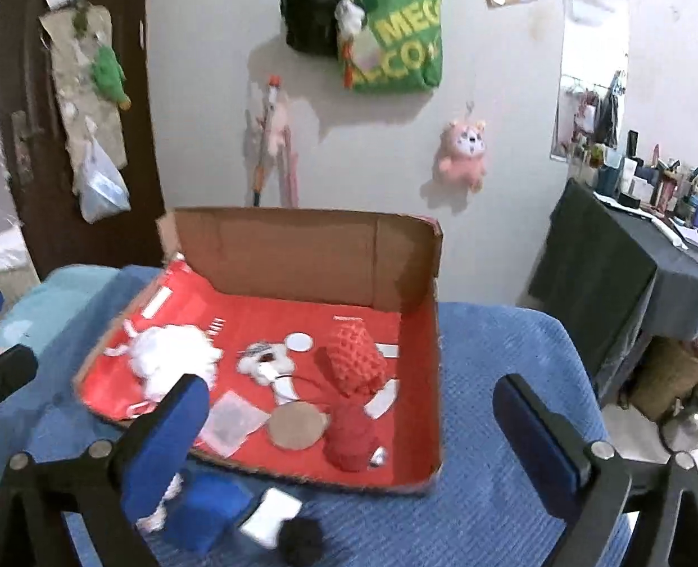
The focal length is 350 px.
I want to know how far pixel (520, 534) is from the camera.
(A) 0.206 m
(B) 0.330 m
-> A
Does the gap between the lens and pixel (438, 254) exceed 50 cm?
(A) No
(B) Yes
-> A
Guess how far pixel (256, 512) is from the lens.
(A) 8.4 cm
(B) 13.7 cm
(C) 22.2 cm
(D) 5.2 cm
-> C
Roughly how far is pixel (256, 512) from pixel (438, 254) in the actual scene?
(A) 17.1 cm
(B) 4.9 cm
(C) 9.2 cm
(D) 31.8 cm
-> D
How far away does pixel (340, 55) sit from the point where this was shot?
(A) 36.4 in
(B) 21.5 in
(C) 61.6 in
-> A
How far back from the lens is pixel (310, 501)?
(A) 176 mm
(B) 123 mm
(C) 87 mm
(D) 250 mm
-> D
